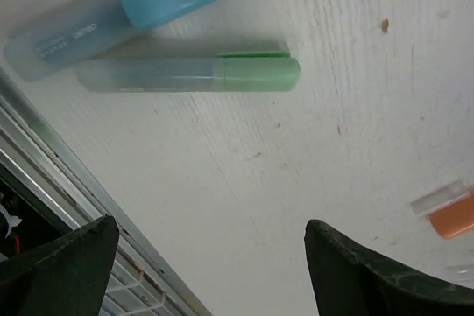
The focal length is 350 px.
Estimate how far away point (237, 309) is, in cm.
39.1
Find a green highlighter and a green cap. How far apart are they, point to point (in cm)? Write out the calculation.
Green highlighter: pixel (248, 71), depth ≈ 16.6 cm
Green cap: pixel (269, 71), depth ≈ 16.6 cm
Offset in the image plane ≈ 1.0 cm
Depth offset = 16.6 - 16.6 = 0.0 cm
Total distance = √(offset in the image plane² + depth offset²) = √(1.0² + 0.0²) = 1.0 cm
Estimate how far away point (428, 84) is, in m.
0.203
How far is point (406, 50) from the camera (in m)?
0.189
